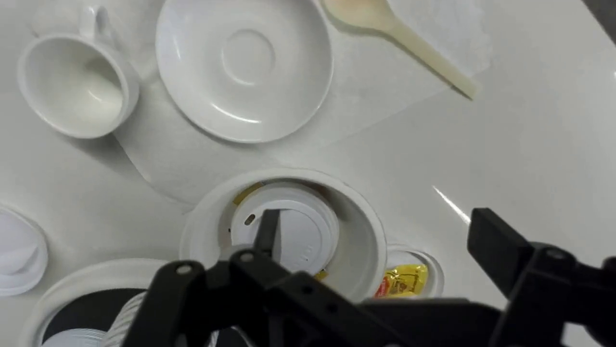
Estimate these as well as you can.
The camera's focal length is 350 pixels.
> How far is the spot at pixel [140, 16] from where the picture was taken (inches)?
Its depth is about 9.5 inches.
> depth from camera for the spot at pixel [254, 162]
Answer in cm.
Approximately 28.6 centimetres.
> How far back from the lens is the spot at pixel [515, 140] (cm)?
About 29.0 centimetres from the camera.
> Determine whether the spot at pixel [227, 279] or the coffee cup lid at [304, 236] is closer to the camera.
Pretty sure it's the spot at pixel [227, 279].
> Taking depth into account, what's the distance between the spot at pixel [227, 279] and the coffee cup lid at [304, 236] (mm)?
174 millimetres
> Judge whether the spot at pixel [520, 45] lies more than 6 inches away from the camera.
Yep.
